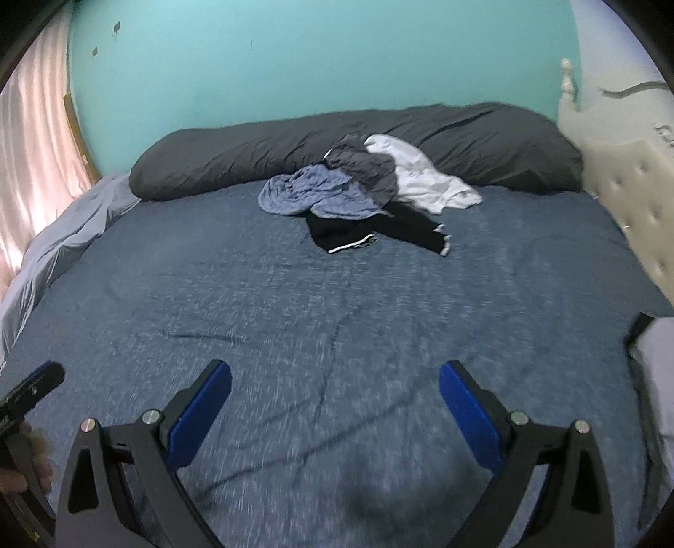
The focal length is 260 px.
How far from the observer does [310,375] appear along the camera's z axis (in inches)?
12.55

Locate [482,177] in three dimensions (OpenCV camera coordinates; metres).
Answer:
(0.438, -0.337, 0.631)

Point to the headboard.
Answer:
(632, 202)

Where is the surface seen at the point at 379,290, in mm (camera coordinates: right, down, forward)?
(72, -1, 417)

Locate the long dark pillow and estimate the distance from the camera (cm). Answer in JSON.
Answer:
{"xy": [253, 155], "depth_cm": 73.2}

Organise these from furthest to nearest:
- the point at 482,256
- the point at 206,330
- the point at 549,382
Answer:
the point at 482,256 → the point at 206,330 → the point at 549,382

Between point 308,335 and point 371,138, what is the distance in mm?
602

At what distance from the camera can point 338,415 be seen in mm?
276

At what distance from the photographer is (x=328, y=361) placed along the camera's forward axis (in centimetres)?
33.1

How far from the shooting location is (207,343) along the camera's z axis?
36.4 centimetres

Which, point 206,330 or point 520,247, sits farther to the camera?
point 520,247

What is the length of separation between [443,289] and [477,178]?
0.477m

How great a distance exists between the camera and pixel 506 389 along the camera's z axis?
26.2 centimetres

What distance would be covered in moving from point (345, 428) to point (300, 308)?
7.91 inches

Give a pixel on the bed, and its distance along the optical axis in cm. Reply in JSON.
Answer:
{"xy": [295, 338], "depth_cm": 36.2}

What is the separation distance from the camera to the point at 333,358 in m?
0.333

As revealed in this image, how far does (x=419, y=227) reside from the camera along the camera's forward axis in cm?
50.9

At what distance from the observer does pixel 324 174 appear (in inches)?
23.48

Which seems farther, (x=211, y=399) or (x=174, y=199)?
(x=174, y=199)

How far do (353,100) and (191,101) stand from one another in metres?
0.765
